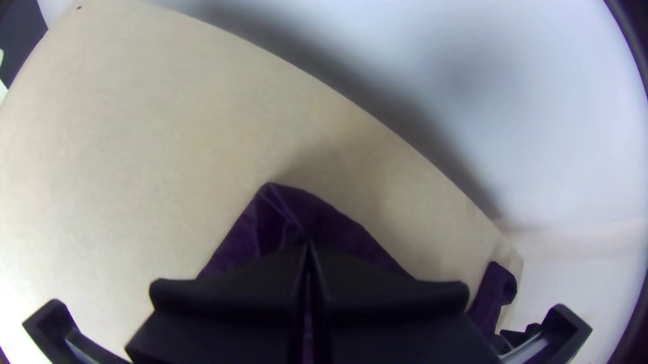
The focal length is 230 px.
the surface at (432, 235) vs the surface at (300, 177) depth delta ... 67 millimeters
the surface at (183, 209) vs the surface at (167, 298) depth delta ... 98 millimeters
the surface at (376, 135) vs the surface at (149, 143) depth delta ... 89 millimeters
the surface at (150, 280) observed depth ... 116 millimeters
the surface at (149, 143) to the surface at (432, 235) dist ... 289 millimeters
